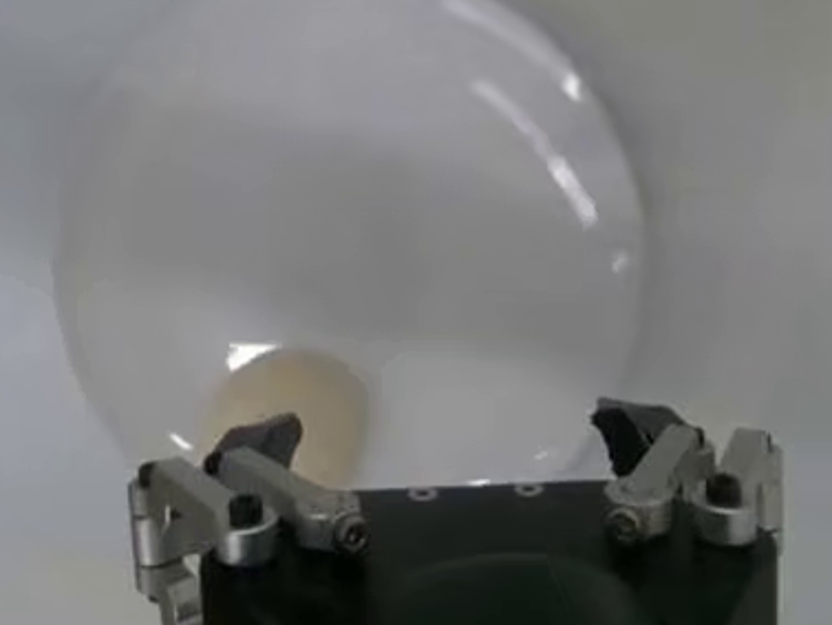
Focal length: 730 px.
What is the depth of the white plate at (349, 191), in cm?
40.0
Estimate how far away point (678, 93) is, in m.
0.425
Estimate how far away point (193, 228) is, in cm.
39.5
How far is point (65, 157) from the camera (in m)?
0.393
